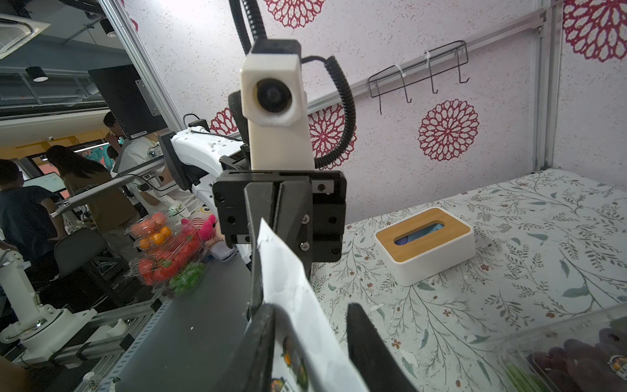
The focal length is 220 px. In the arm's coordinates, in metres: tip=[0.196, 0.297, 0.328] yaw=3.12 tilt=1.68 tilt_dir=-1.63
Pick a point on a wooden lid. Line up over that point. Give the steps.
Wooden lid: at (423, 242)
Where the gripper would land: (312, 317)
Offset right in the picture ≈ 0.169 m
Offset up in the picture ≈ 0.333 m
Picture right, in the arm's axes = (cos(yaw), sin(yaw)) = (cos(3.12), sin(3.12)) = (-1.000, 0.022)
Picture up, in the arm's axes = (-sin(yaw), cos(yaw)) = (-0.022, -1.000)
Move = offset right * picture right + offset up * picture up = 0.169 * (-1.000, 0.022) + 0.333 * (-0.022, -1.000) = (-0.176, -0.329) m
Target = tip + move = (0.196, 0.297) + (-0.176, -0.329) = (0.020, -0.032) m
Distance to move = sqrt((-0.176)^2 + (-0.329)^2) = 0.373 m
Lined up before the move (within 0.02 m)? 0.373 >= 0.02, so no
